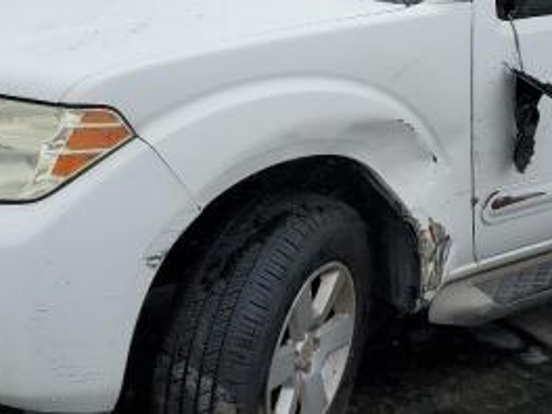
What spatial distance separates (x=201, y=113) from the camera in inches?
108

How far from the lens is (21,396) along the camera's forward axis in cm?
272

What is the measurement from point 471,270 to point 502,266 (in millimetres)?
161

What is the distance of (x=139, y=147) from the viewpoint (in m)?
2.65

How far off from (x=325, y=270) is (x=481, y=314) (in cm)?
61

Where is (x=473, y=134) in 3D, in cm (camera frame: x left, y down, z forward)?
(-57, -21, 337)

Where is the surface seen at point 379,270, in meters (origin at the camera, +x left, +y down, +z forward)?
(-0.30, 0.18, 3.38)

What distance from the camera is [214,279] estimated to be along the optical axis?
290 centimetres

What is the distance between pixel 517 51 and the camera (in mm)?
3426

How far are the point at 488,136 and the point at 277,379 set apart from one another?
3.14 feet

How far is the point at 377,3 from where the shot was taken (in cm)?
324

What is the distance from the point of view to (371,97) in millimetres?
3091

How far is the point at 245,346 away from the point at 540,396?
137 cm

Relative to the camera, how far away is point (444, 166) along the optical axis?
10.9 feet

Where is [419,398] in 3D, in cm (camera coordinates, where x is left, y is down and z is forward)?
(-46, 62, 379)

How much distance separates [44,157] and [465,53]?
50.6 inches

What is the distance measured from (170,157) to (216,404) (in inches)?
24.9

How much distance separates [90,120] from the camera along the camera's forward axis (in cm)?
262
